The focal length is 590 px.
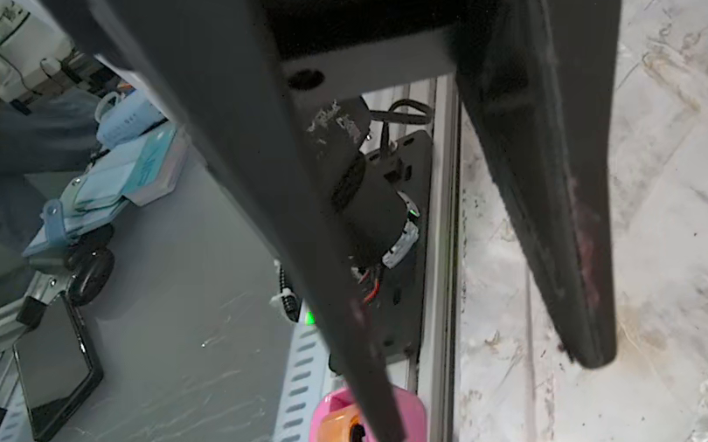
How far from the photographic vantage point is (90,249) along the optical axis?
0.728 m

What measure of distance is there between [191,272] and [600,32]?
564mm

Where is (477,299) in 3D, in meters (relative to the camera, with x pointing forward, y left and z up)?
(0.376, -0.080, -0.047)

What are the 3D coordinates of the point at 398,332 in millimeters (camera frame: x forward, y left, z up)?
(396, -30, -70)

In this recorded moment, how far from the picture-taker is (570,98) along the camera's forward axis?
0.090 metres

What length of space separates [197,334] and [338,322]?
1.595 feet

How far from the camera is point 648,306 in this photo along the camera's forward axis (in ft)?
0.962

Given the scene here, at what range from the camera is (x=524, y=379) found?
0.316 meters

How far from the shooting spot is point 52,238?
734 mm

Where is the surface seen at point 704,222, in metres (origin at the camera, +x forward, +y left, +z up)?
(0.298, -0.196, 0.002)

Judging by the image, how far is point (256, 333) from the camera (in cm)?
50.3

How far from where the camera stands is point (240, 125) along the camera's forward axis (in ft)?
0.286

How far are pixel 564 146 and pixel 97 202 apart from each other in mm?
745

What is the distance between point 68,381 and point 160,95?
0.600 metres

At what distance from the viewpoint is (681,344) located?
0.267 meters

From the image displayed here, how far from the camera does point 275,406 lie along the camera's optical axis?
438 millimetres
